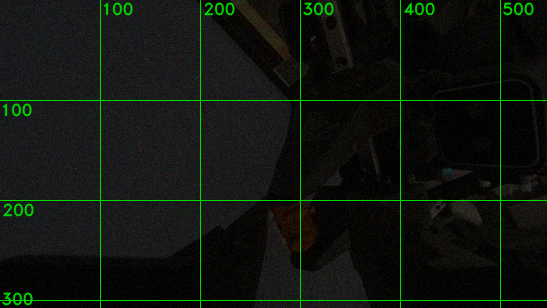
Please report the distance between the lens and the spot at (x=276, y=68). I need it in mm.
approx. 602 mm

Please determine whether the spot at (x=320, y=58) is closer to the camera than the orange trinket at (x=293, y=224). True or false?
false

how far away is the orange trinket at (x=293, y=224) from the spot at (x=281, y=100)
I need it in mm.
approx. 501 mm

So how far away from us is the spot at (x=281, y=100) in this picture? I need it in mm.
approx. 580 mm

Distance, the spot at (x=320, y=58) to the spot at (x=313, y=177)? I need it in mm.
approx. 84 mm

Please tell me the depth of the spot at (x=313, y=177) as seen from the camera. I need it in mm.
approx. 107 mm

